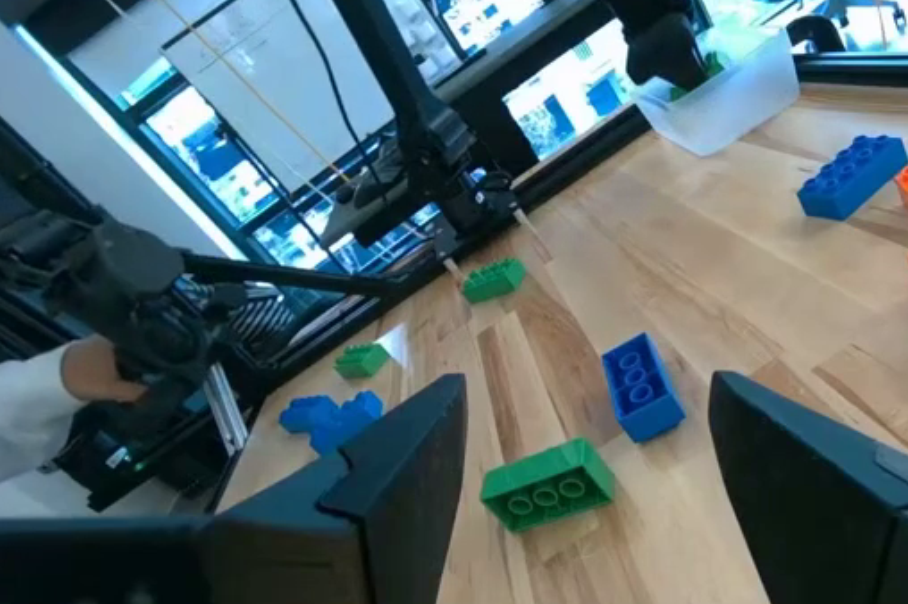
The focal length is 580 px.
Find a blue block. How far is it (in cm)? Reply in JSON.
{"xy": [837, 190], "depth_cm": 37.2}
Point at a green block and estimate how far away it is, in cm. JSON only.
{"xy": [538, 490], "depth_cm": 30.1}
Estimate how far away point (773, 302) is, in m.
0.352
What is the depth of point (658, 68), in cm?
53.3
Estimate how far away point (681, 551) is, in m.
0.258
